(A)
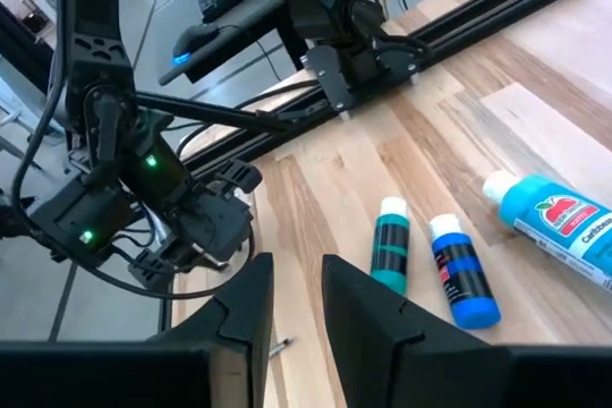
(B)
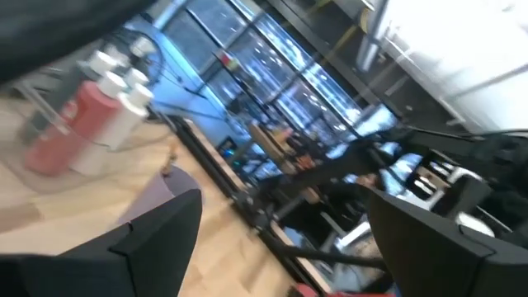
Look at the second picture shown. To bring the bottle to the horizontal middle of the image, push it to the right.
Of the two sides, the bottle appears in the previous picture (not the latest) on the right.
